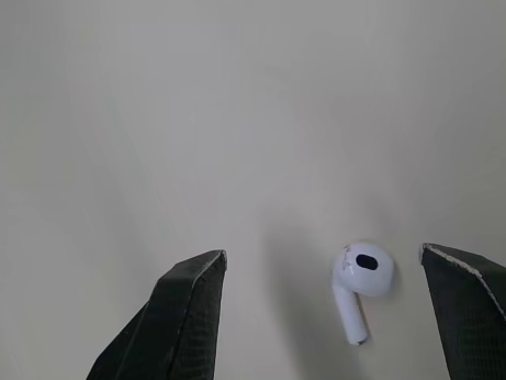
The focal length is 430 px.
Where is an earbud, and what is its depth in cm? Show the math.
Pixel: (362, 269)
Edges: (341, 320), (375, 246)
Size in pixels = √((375 - 341)² + (320 - 246)²) = 81 px
True size ≈ 2.6 cm
Depth = focal length × true size / size in pixels = 430 × 2.6 / 81 = 13.8 cm
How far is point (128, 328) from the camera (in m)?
0.068
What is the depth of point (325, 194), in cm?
13.7
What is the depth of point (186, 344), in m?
0.067
